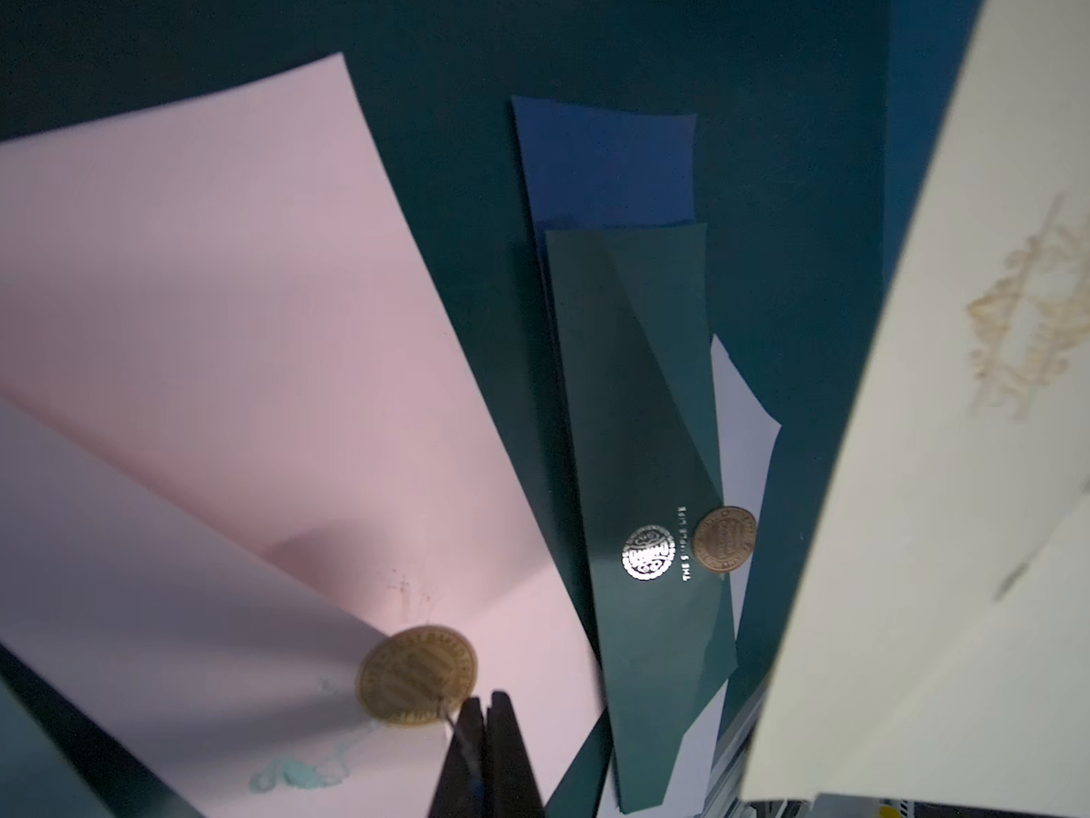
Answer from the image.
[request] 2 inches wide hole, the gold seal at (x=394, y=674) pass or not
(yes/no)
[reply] yes
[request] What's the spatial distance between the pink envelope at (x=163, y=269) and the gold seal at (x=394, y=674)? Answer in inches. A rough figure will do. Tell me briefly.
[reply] The distance is about 4 inches.
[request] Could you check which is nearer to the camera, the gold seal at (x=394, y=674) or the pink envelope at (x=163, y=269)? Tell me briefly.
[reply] It looks like the pink envelope is nearer.
